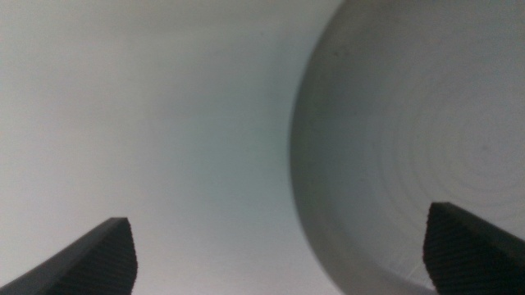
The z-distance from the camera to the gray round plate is 16.2 cm.
